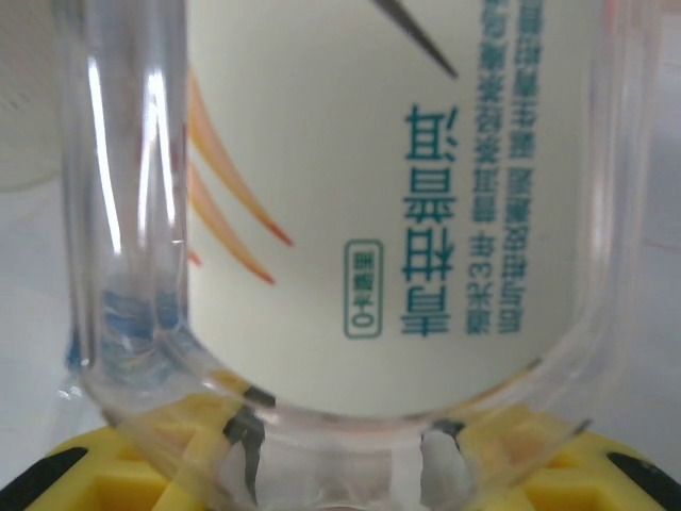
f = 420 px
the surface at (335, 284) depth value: 2.5 inches
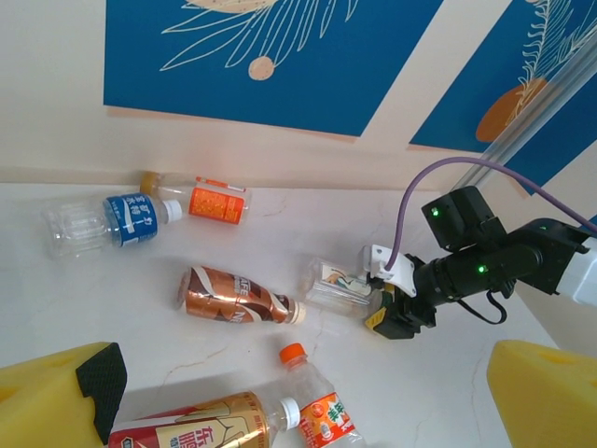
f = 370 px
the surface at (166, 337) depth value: 16.8 inches
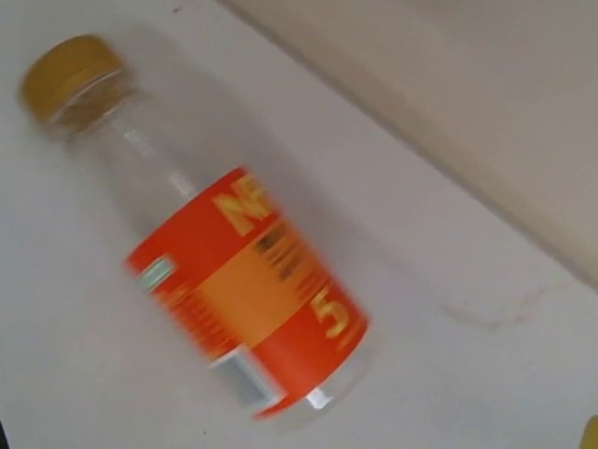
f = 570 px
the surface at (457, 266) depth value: 12.0 inches
